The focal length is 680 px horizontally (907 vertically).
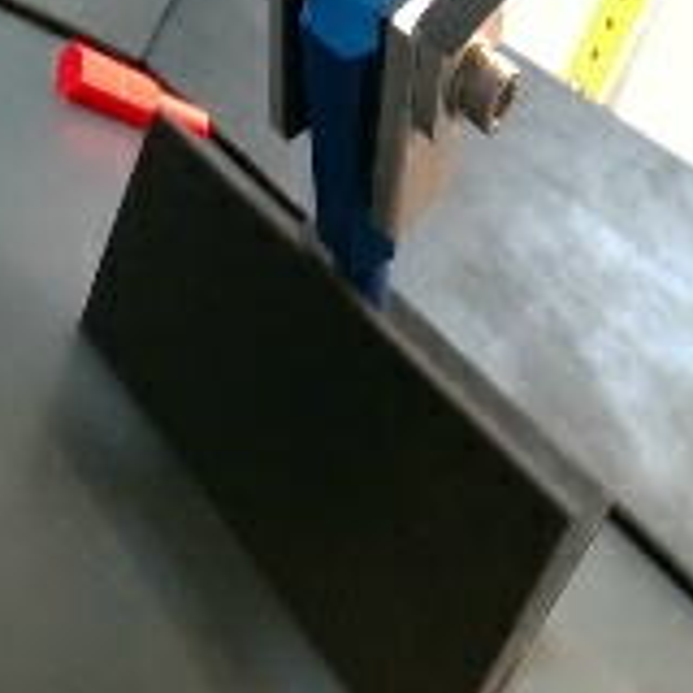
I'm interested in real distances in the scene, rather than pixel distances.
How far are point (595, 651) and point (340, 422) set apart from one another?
12.4 centimetres

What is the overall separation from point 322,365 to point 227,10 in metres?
0.435

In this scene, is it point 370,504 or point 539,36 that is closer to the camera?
point 370,504

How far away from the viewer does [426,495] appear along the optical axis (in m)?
0.129

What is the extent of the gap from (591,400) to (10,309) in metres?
0.287

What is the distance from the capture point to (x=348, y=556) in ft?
0.450

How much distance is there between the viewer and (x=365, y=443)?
13.6 cm

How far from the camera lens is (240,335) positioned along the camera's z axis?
0.496 ft

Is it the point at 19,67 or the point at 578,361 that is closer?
the point at 19,67

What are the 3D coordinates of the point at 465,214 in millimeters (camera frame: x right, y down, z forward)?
(72, -61, 416)

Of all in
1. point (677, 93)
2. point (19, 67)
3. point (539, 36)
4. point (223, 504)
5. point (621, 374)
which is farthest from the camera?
point (539, 36)

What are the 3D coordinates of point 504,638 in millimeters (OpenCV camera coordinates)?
(27, 38, 122)

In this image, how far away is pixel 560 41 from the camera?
61.1 centimetres

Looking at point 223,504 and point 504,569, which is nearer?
point 504,569

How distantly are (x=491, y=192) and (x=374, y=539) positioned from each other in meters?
0.317

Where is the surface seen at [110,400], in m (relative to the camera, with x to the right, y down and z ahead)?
(-0.057, 0.010, 0.160)

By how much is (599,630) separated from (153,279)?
167 millimetres

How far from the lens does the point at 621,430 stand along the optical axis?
34.9 centimetres

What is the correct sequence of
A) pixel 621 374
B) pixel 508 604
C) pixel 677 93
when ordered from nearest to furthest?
pixel 508 604 < pixel 621 374 < pixel 677 93

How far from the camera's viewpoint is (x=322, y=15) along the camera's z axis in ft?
0.413

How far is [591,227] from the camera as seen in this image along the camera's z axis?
41.0 cm

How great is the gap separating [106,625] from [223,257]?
0.066m

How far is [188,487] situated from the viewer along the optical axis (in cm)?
15.4
